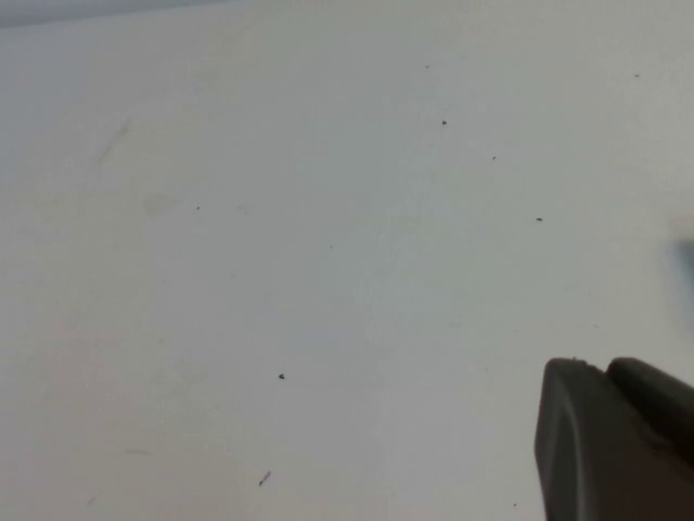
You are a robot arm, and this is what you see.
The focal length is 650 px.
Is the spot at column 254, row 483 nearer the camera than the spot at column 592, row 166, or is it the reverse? spot at column 254, row 483
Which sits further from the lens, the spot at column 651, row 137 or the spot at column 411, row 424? spot at column 651, row 137
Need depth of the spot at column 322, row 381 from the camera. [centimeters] 31.1
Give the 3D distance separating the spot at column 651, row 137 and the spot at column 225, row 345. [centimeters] 27.3
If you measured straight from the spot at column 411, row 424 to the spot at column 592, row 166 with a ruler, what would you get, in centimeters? 19.4
